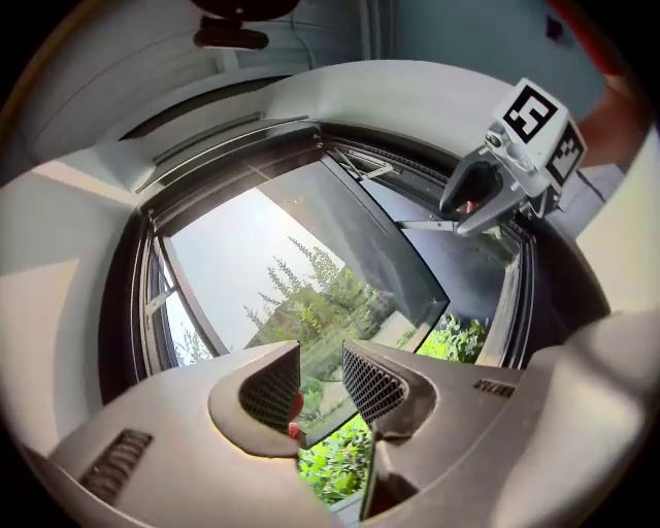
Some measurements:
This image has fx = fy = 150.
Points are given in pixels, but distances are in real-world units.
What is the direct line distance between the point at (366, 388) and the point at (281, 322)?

~35.3 centimeters

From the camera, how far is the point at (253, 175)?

~45.3 centimeters

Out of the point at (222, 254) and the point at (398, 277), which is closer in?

The point at (222, 254)

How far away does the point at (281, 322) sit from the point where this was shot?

~39.3 centimeters

